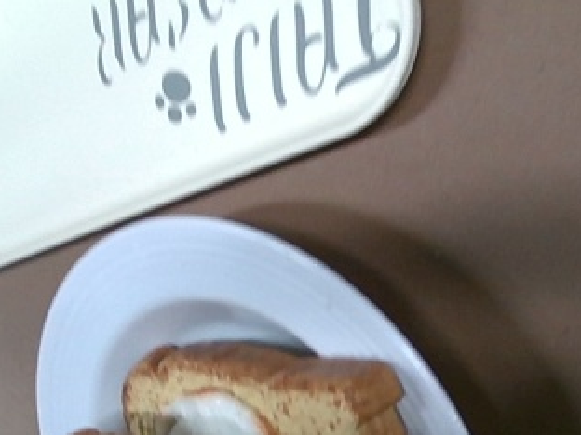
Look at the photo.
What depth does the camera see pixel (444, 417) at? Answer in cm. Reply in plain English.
Maybe 19.7 cm.
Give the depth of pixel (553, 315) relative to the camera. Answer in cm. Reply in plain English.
Close to 21.0 cm.
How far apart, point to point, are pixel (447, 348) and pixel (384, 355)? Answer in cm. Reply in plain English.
Straight line: 3.5 cm.
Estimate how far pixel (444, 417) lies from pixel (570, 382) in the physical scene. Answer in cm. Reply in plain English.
roughly 4.3 cm
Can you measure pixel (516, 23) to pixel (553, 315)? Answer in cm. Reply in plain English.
Estimated: 8.4 cm.
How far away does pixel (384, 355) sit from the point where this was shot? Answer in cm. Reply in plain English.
Approximately 20.7 cm.
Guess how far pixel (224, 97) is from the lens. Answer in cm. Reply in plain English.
26.5 cm, roughly.
